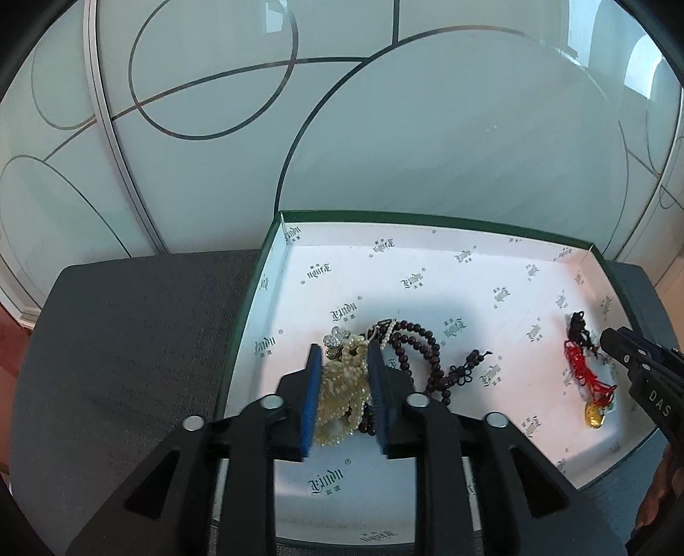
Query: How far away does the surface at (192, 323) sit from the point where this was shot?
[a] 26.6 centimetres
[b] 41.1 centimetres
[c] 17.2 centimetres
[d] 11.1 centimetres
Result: c
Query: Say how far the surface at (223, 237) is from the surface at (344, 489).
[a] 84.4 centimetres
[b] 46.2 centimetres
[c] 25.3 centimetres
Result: c
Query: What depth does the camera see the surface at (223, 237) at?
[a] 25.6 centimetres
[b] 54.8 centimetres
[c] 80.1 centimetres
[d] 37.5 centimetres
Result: a
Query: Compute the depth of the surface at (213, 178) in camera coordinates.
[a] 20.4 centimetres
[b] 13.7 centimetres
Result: a
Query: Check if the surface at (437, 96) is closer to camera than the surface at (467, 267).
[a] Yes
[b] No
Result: a
